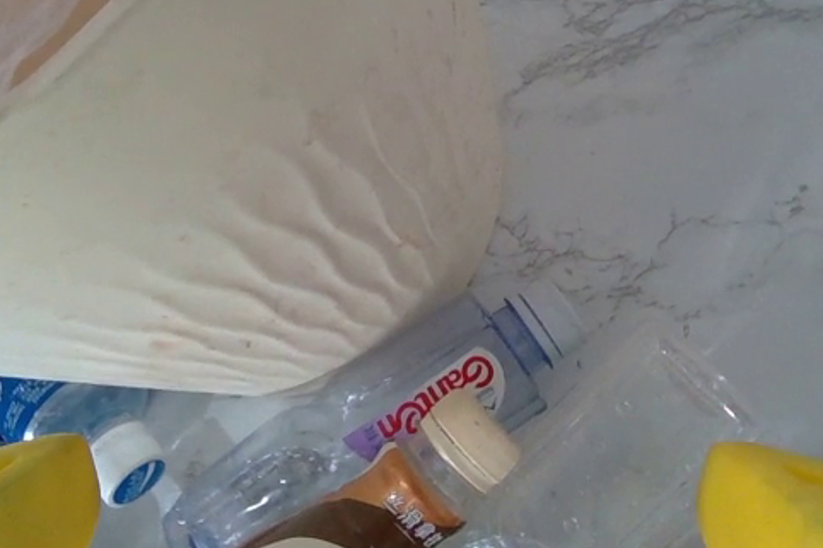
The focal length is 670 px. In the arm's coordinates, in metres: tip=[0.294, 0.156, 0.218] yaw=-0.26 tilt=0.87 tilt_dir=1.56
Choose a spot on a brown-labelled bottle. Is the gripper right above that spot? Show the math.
Brown-labelled bottle: at (361, 535)
Where the gripper would land: (531, 493)
Gap right in the picture ≈ -0.050 m
Gap up in the picture ≈ -0.012 m
Picture right, in the arm's axes = (cos(yaw), sin(yaw)) = (cos(-0.26), sin(-0.26)) = (0.966, -0.257)
Picture up, in the arm's axes = (-sin(yaw), cos(yaw)) = (0.257, 0.966)
Move = gap right × picture right + gap up × picture up = -0.050 × (0.966, -0.257) + (-0.012) × (0.257, 0.966) = (-0.051, 0.001) m
Target = tip + move = (0.294, 0.156) + (-0.051, 0.001) = (0.243, 0.157) m
Distance to move = √((-0.051)² + 0.001²) = 0.051 m
Lined up (within 0.02 m)? 0.051 ≥ 0.02, so no
